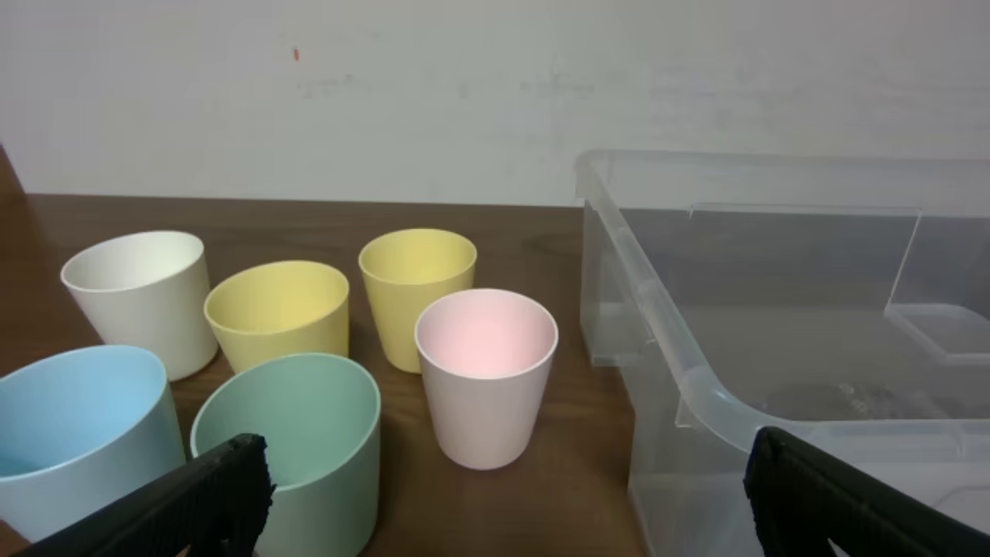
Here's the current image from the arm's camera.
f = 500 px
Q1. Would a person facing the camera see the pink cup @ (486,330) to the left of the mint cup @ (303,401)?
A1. yes

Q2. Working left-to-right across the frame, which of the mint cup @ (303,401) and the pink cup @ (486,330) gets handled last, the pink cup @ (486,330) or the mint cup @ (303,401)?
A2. the pink cup

